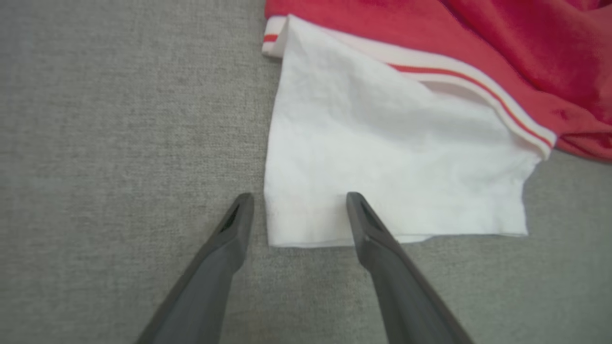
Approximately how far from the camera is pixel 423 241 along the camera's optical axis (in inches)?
4.33

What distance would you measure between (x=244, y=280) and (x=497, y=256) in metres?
0.126

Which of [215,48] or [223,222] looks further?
[215,48]

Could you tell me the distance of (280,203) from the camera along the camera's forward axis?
95mm

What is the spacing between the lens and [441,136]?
0.110 m

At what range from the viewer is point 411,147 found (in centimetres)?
11.1

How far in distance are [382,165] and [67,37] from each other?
0.153 m

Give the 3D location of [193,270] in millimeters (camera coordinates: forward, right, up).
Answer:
(67, -32, -25)

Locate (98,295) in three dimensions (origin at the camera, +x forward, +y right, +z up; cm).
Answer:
(7.9, -7.3, -4.0)

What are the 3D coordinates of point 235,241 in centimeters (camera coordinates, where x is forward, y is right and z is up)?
(7.8, -2.3, -1.9)

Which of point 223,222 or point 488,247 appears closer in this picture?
point 223,222

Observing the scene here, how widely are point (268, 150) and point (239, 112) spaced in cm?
2.3

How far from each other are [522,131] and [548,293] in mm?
91

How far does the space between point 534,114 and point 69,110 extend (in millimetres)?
217

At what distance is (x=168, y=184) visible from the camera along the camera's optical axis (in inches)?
3.58

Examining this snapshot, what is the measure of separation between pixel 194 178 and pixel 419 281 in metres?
0.086

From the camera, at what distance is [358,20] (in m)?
0.108

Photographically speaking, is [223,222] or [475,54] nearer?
[223,222]

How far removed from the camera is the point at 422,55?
0.111m

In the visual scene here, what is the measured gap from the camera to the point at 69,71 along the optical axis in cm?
9.3

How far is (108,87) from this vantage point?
0.309 ft
